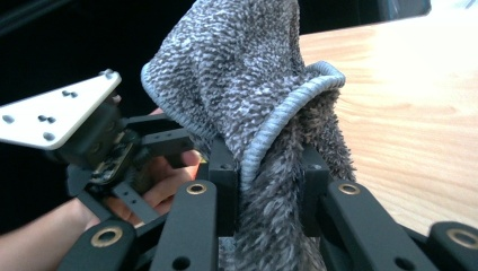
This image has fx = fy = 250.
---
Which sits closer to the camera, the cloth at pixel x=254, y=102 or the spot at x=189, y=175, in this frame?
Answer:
Closer: the cloth at pixel x=254, y=102
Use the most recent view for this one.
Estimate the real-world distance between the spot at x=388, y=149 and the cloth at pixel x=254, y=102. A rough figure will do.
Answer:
roughly 23 cm
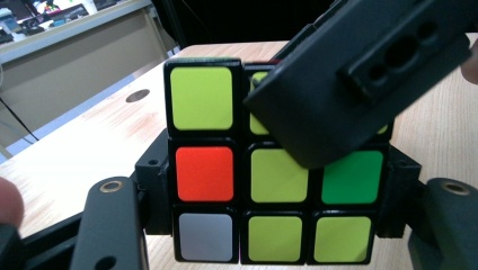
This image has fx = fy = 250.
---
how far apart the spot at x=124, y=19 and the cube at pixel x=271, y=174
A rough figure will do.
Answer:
They're about 181 cm apart.
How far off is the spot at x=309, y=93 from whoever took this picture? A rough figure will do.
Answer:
Close to 6 cm.
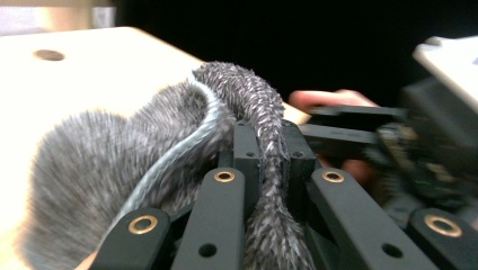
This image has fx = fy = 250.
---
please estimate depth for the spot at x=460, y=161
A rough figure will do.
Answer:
It's 10 cm away.
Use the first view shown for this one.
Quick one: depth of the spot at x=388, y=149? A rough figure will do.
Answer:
About 26 cm.
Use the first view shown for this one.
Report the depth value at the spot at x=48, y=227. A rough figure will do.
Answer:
About 24 cm from the camera.
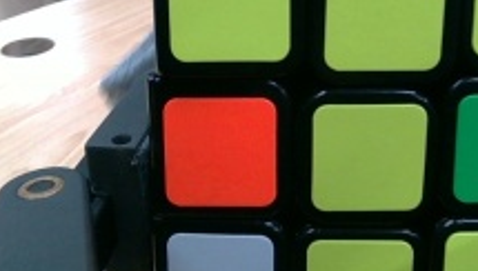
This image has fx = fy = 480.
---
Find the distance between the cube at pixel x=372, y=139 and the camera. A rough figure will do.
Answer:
It's 7 cm away.
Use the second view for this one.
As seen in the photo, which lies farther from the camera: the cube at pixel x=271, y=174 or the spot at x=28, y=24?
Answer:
Probably the spot at x=28, y=24.
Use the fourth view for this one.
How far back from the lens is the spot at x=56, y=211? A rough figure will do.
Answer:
The depth is 7 cm.
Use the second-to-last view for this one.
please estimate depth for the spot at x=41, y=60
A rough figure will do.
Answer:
It's about 39 cm away.
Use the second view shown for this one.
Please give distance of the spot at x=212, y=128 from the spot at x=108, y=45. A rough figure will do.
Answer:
Best guess: 173 cm.
